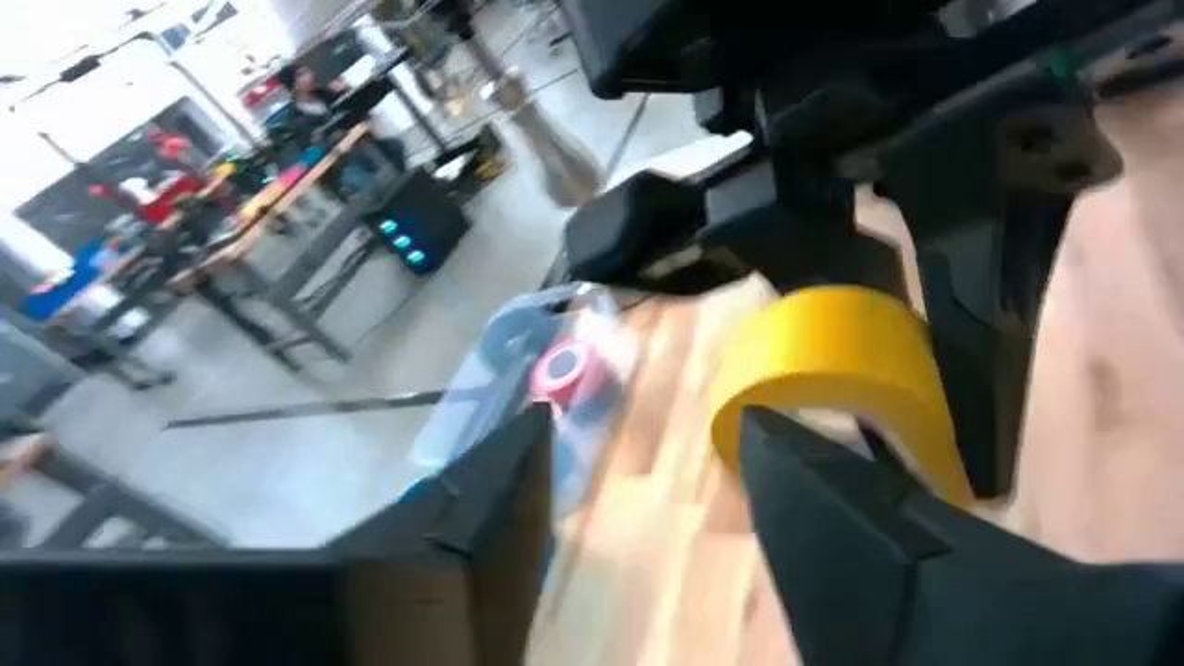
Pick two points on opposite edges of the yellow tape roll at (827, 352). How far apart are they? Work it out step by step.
Real size ≈ 4.5 cm
Edge pixels: (720, 367), (943, 401)
Size in pixels = sqrt((943 - 720)^2 + (401 - 367)^2) = 226 px
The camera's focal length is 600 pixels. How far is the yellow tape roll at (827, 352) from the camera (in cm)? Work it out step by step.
Distance = focal length * real size / size in pixels = 600 * 4.5 / 226 = 11.9 cm
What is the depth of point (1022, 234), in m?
0.120
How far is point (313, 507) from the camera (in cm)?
251.2
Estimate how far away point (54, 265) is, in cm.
439.9
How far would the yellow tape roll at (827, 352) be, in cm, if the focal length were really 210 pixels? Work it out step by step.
Distance = focal length * real size / size in pixels = 210 * 4.5 / 226 = 4.2 cm
